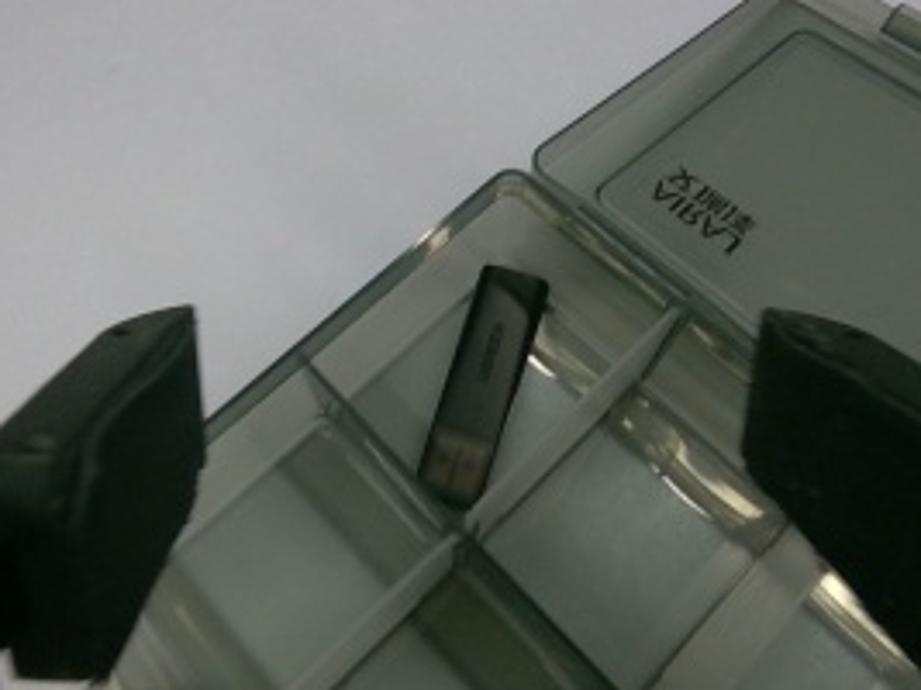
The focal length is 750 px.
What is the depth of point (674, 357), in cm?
17.6
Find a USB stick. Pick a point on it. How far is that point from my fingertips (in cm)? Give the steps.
Where the fingertips would meet: at (468, 349), depth ≈ 11.2 cm
USB stick: at (481, 381), depth ≈ 18.5 cm
Ahead = object depth − fingertip depth = 18.5 − 11.2 = 7.3 cm
Right of the fingertips ≈ 0.9 cm
Down from the fingertips ≈ 1.2 cm
Straight-line distance = √(ahead² + right² + down²) = √(7.3² + 0.9² + 1.2²) = 7.5 cm
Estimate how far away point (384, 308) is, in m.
0.161
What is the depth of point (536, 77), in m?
0.235
